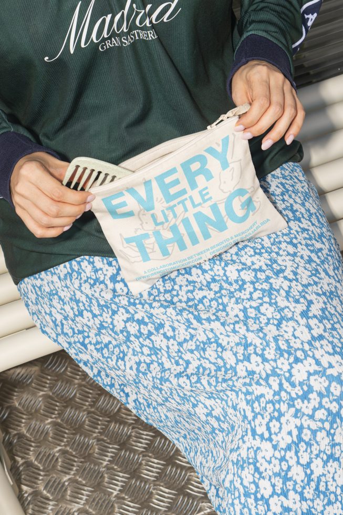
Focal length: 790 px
(1) how far away is the navy ribbed cuff near 262,54 from the camera in this shot
I need it in centimetres. Answer in a sentence.
Solution: The navy ribbed cuff near 262,54 sits about 105.3 cm away.
(2) Camera-to-canvas pouch range? I need it in centimetres. Tell me briefly.
Solution: About 98.8 cm.
(3) Tell me the distance between the plastic comb near 93,173 and the navy ribbed cuff near 262,54. I need it in centimetres. Answer in a sentence.
Solution: I get 28.8 cm.
